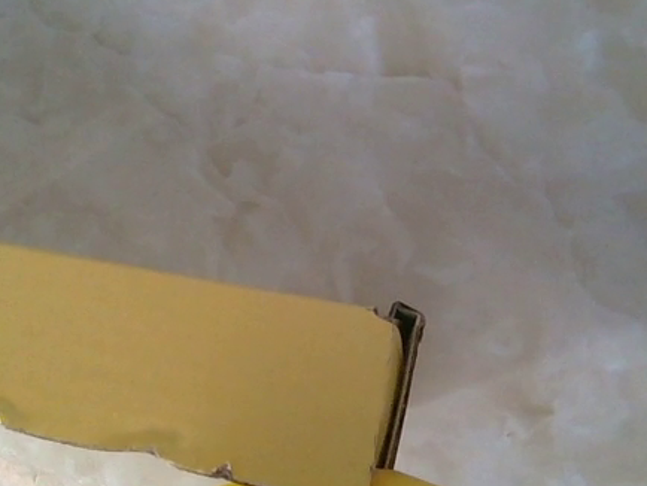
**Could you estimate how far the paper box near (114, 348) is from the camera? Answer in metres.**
roughly 0.087 metres

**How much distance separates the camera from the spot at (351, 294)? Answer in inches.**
roughly 8.9 inches

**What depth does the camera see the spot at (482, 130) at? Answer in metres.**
roughly 0.231 metres

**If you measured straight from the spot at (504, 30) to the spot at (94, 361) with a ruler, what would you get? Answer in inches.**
roughly 8.2 inches

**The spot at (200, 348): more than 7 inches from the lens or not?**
no

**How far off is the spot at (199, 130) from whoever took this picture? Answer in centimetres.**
roughly 24.3 centimetres

